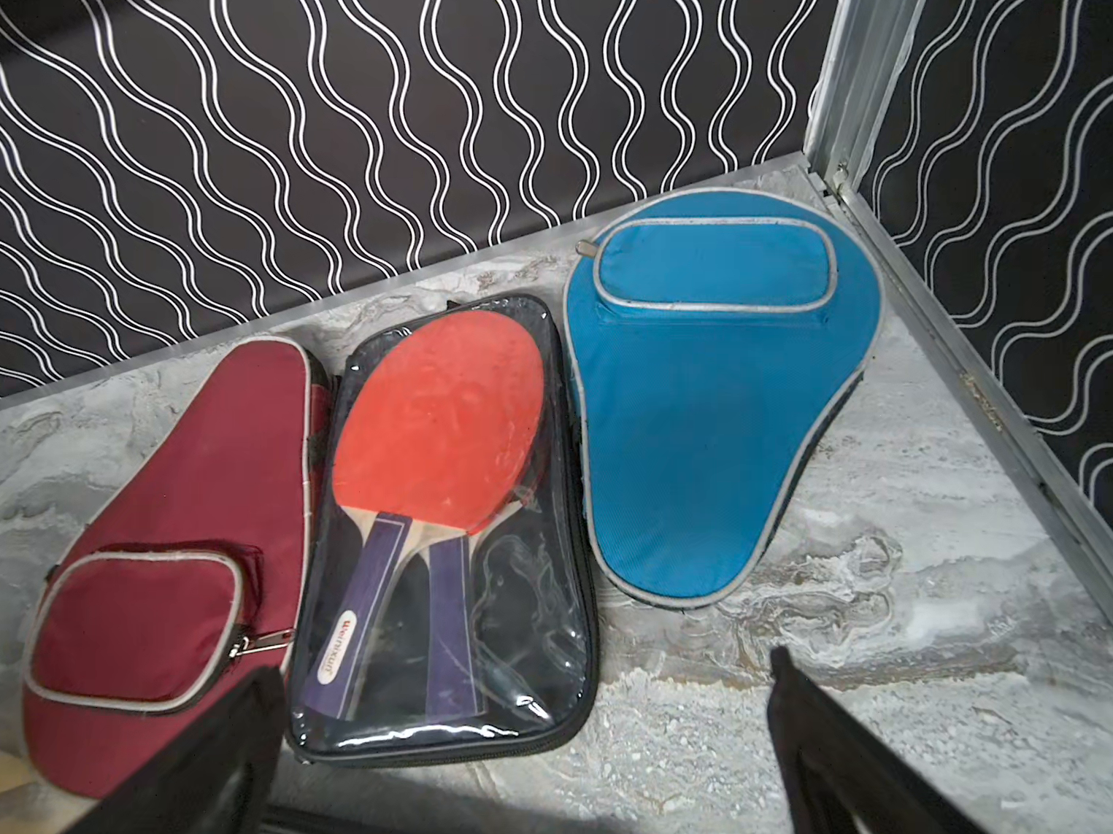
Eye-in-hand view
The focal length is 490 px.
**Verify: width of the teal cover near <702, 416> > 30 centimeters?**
Nope

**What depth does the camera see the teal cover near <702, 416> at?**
28.0 centimeters

